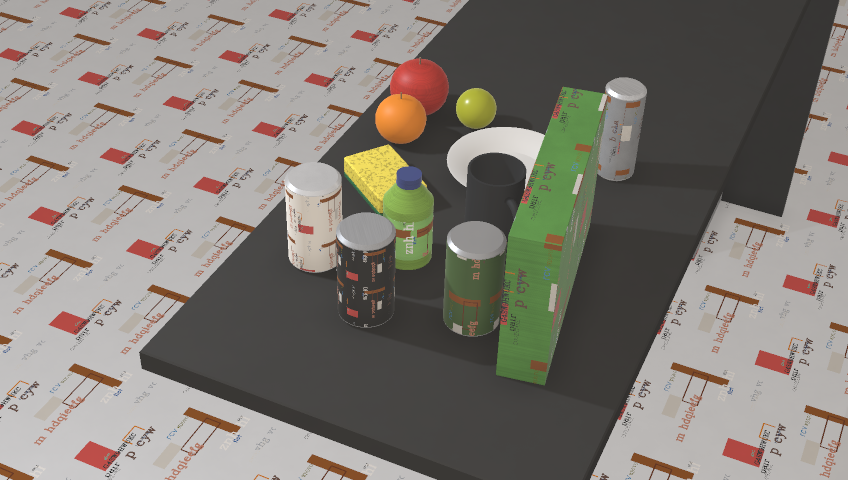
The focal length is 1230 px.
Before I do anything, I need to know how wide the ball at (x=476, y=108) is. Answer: 0.05m, roughly.
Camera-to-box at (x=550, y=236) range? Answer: Maybe 1.23m.
